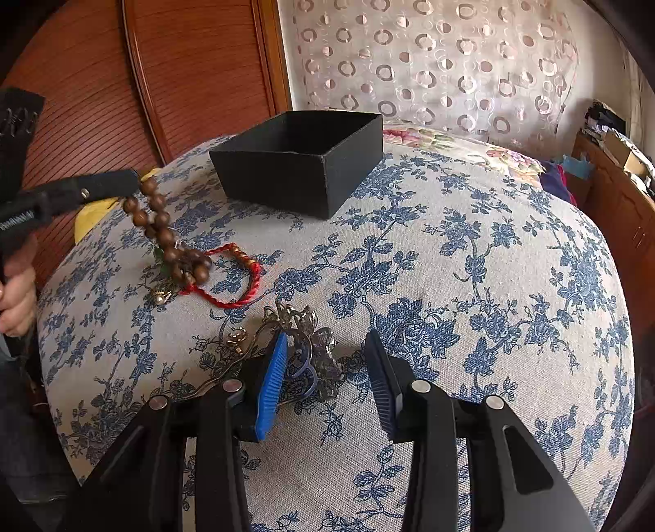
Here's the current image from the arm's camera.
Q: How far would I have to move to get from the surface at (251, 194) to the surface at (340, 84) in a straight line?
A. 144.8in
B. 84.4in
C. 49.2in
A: B. 84.4in
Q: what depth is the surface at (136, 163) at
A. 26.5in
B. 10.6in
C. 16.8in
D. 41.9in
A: A. 26.5in
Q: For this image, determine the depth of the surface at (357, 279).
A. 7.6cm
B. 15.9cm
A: B. 15.9cm
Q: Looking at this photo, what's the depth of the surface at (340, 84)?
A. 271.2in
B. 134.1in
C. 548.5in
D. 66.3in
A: D. 66.3in
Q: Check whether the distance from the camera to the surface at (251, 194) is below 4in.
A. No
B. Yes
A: A. No
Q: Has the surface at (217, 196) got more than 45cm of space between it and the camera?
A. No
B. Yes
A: A. No
